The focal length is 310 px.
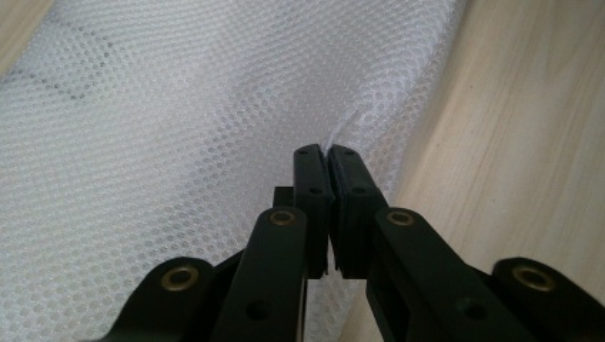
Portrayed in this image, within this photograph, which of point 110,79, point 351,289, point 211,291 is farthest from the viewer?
point 110,79

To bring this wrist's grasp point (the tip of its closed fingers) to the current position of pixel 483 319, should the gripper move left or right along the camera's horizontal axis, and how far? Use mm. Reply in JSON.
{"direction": "right", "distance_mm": 18}

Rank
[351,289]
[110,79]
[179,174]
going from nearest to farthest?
[351,289] → [179,174] → [110,79]

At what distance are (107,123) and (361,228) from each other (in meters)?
0.134

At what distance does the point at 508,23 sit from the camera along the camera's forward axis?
0.157 m

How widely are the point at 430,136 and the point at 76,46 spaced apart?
0.184 meters

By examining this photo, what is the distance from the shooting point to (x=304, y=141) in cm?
13.2

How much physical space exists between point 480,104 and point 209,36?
139 millimetres

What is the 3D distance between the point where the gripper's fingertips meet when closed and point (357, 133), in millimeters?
21

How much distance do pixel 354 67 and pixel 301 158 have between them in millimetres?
59

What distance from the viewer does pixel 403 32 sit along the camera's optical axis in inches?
5.31

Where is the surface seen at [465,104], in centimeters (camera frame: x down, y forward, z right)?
(-3.2, 14.8, 7.8)

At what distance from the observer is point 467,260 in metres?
0.132

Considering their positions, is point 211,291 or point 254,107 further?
point 254,107

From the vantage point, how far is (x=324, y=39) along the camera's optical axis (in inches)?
5.89

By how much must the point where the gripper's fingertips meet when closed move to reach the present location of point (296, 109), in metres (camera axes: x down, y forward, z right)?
(-0.030, 0.028, -0.013)

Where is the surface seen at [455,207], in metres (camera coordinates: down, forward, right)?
(0.016, 0.137, 0.068)

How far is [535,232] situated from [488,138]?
0.150ft

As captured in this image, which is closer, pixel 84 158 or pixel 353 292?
pixel 353 292

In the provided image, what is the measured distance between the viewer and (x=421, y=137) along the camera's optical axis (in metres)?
0.145

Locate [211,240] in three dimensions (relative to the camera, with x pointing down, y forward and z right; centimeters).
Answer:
(2.7, 12.0, -3.5)

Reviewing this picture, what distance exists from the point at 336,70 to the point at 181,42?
3.26 inches

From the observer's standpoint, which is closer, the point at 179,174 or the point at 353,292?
the point at 353,292

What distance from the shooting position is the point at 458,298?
0.167 ft

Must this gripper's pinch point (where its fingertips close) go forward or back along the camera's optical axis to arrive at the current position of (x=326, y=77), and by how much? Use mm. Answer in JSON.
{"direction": "forward", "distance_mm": 29}

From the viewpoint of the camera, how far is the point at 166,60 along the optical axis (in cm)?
15.7

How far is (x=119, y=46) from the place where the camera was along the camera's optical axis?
0.160 metres
